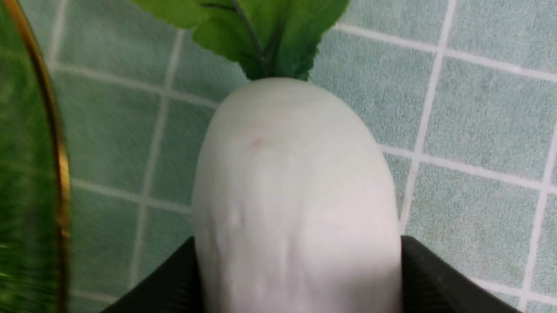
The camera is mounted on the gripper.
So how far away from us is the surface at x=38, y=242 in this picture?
It's about 0.15 meters away.
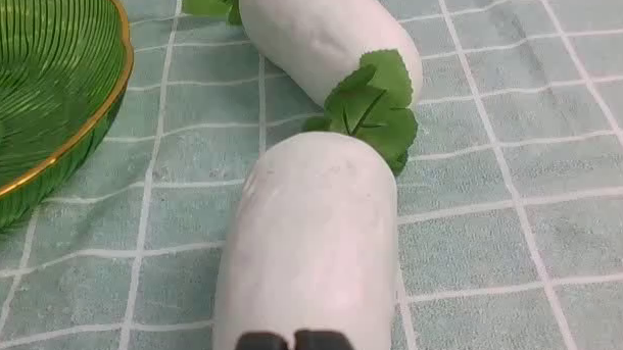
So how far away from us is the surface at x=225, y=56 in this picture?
It's about 0.48 meters away.
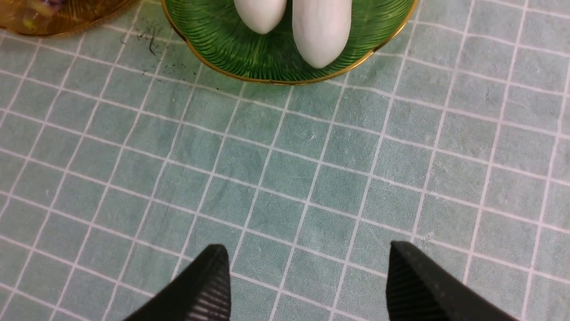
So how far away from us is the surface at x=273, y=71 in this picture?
It's about 0.40 meters away.
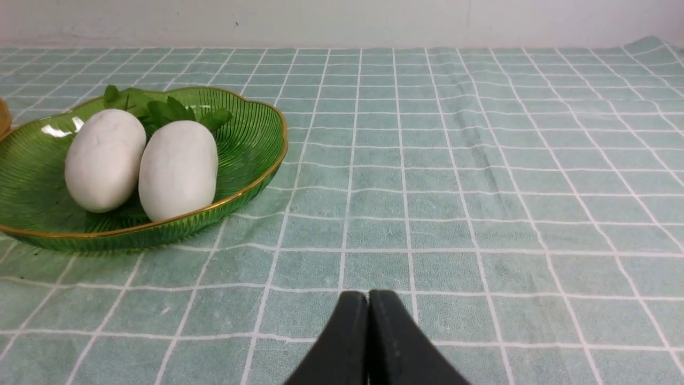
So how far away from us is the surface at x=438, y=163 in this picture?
It's about 0.46 meters away.
